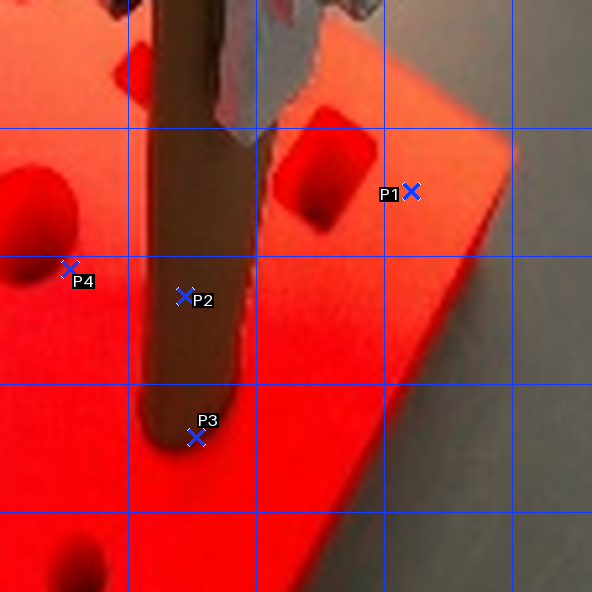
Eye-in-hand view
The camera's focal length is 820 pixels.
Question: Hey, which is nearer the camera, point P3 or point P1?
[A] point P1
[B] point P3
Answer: B

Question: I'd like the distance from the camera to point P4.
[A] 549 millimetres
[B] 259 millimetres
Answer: B

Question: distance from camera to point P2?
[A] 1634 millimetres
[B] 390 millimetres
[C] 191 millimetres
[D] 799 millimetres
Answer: C

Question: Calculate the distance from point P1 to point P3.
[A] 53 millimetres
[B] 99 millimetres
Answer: B

